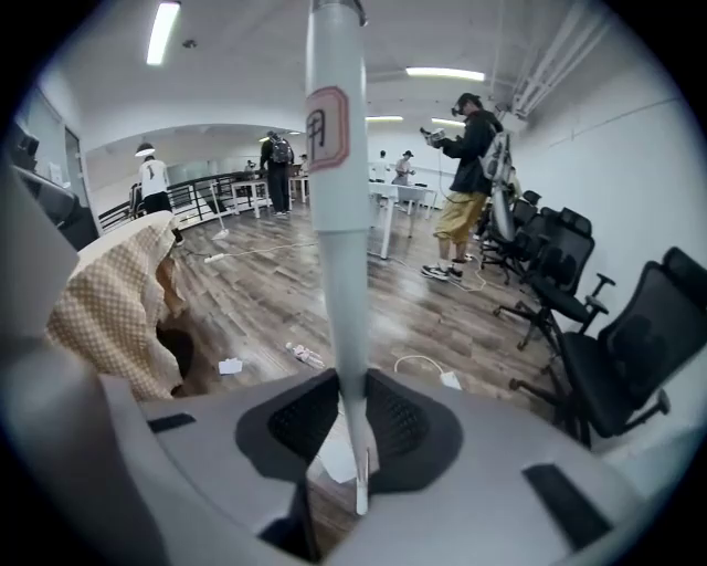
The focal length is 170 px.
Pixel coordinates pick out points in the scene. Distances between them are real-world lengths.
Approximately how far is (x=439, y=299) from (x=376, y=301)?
0.541 m

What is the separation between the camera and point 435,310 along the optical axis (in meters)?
1.174

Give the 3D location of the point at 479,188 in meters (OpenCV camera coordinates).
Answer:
(1.001, -0.778, 1.029)

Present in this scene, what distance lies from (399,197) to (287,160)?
250.1cm

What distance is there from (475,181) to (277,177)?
3.226 metres

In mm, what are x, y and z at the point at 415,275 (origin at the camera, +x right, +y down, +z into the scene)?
(593, -96, 1554)

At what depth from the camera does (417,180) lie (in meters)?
5.010

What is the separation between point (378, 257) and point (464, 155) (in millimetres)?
1268

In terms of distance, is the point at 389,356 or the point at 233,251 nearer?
the point at 389,356

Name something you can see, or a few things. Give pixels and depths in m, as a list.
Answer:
- wrapper [305,355]: 0.778 m
- scrap [229,364]: 0.717 m

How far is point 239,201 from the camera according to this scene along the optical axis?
3.491 meters

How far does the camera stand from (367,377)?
101 millimetres

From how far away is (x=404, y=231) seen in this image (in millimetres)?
2740

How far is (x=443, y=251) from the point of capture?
1.431 meters

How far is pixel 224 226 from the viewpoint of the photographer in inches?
102.33

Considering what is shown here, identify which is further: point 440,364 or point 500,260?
point 500,260

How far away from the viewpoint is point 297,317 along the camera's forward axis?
103.7 cm

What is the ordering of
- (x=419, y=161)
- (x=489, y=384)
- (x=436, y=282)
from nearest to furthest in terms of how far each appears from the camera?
(x=489, y=384) → (x=436, y=282) → (x=419, y=161)
